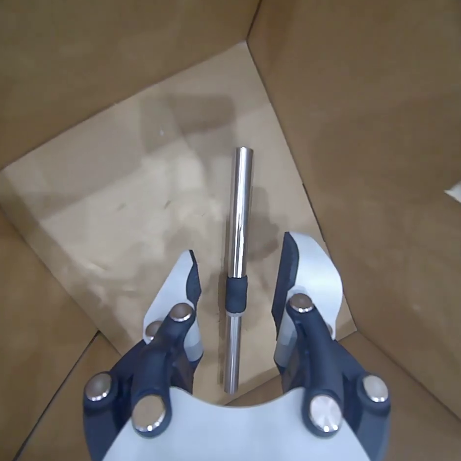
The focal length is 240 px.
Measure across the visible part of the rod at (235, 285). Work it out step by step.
True size: about 20.9 cm
Edge pixels: (231, 394), (242, 147)
Apparent size = sqrt((242 - 231)^2 + (394 - 147)^2) = 247 px
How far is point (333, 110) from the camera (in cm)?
11.9
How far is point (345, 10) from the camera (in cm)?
8.0
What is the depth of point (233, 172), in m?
0.179
